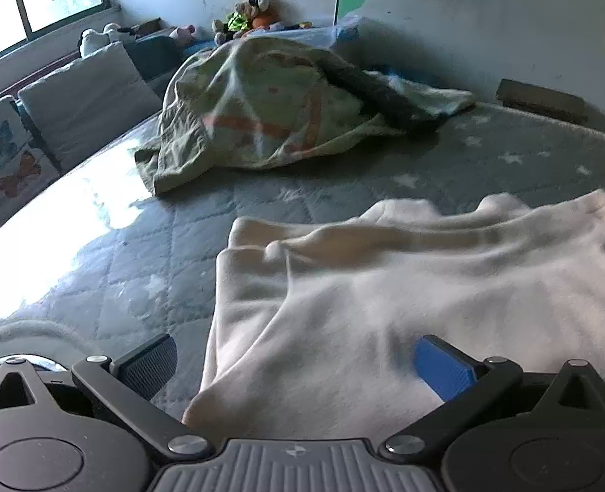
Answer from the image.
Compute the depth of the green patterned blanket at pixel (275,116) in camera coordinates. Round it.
The camera sees the green patterned blanket at pixel (275,116) at a depth of 34 cm.
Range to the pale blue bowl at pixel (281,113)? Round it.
I can't spot any pale blue bowl.
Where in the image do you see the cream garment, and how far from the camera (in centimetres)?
(421,286), 19 cm
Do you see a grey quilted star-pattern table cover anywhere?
Yes
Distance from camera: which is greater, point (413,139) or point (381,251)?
Seen from the camera, of point (413,139) and point (381,251) the further one is point (413,139).
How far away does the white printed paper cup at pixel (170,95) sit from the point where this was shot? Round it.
No white printed paper cup in view, so I can't say.
